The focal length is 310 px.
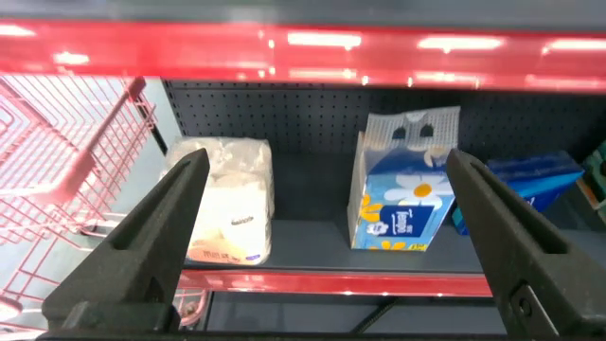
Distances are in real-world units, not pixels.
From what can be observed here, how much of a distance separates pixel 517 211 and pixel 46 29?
31.3 cm

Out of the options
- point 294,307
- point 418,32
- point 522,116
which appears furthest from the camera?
point 294,307

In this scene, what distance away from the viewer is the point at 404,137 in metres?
0.434

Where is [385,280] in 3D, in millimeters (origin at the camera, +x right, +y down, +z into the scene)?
(142, 193, 539)

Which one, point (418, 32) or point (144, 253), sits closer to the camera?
point (144, 253)

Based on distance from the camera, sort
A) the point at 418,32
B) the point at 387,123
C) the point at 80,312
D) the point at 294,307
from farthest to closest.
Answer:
the point at 294,307 > the point at 387,123 > the point at 418,32 > the point at 80,312

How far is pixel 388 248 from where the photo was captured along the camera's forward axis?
0.555m

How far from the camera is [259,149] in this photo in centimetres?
50.1

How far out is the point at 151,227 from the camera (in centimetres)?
8.7

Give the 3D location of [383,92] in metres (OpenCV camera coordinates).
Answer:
(0.158, -0.152, 0.614)

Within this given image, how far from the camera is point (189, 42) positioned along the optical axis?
22.7 centimetres

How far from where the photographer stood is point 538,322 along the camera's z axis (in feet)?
0.244

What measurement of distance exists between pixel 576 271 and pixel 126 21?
28.2 cm

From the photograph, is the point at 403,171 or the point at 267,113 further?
the point at 267,113

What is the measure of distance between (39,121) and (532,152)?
114.4 cm

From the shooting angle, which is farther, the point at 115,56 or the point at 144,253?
the point at 115,56

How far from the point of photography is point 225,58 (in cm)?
22.9

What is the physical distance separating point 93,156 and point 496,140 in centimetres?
77.6

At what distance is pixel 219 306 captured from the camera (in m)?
0.876

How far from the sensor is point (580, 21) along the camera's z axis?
0.225 m

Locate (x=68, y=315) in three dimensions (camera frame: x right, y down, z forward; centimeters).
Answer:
(-4.7, 2.9, 6.1)

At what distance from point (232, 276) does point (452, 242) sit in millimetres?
403

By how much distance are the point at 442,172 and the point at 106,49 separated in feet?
1.306
